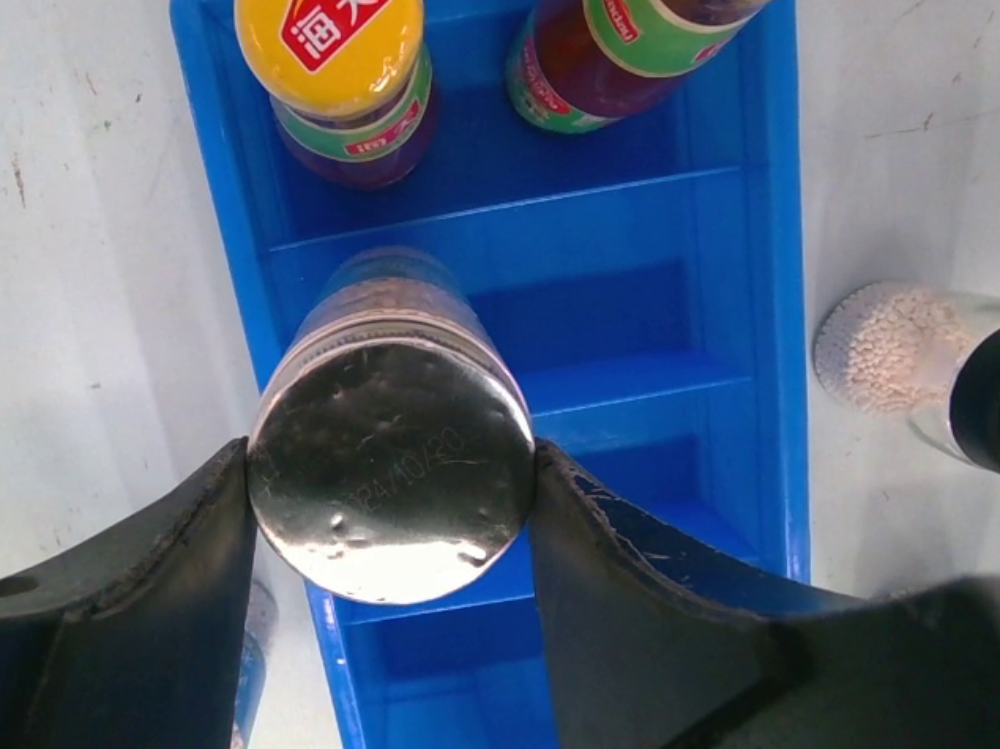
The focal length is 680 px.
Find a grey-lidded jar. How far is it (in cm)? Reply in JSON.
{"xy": [391, 440], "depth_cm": 12.7}
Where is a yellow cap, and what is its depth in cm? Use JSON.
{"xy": [332, 43], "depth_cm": 11.7}
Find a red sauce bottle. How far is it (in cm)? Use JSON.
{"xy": [609, 46], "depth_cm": 17.3}
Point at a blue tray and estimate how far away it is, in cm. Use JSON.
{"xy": [614, 235], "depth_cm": 31.2}
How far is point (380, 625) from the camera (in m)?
0.363
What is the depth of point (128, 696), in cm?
7.0
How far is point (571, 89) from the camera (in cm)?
20.8
